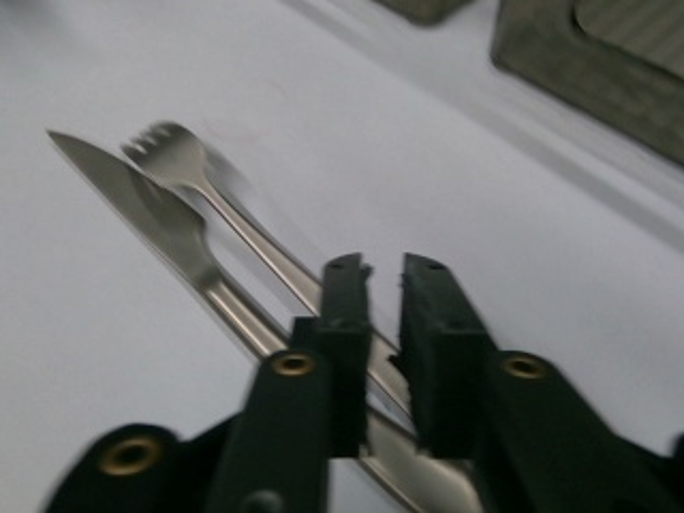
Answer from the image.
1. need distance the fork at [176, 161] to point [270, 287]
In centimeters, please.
~6.0 cm.
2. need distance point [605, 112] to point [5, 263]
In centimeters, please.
~24.4 cm.
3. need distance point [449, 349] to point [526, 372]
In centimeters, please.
~1.2 cm.
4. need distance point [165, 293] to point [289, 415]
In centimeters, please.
~12.4 cm.
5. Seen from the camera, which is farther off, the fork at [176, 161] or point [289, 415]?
The fork at [176, 161].
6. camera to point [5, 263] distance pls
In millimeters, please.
~184 mm.
